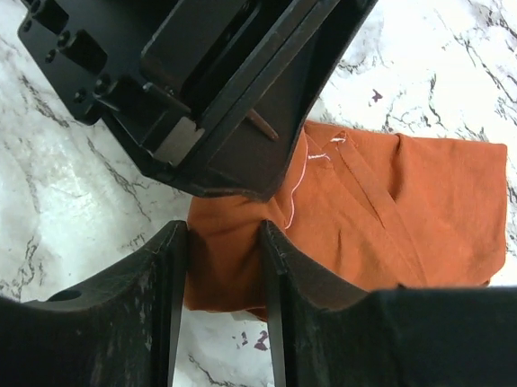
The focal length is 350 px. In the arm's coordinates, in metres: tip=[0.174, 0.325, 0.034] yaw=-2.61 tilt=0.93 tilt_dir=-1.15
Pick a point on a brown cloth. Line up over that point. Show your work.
Brown cloth: pixel (389, 210)
Spot straight below the gripper: (223, 230)
Gap right in the image ≈ 0.082 m
Gap up in the image ≈ 0.006 m
Image right, in the arm's axes = (cos(yaw), sin(yaw)) = (cos(-2.61), sin(-2.61)) = (-0.862, -0.507)
Image up, in the arm's axes = (-sin(yaw), cos(yaw)) = (0.507, -0.862)
Move = gap right · image right + gap up · image up = 0.082 · (-0.862, -0.507) + 0.006 · (0.507, -0.862) = (-0.068, -0.047) m
New position = tip + move = (0.174, 0.325) + (-0.068, -0.047) = (0.106, 0.278) m
Distance to move = √((-0.068)² + (-0.047)²) = 0.083 m
Lined up before the move (within 0.02 m)? 0.083 ≥ 0.02, so no
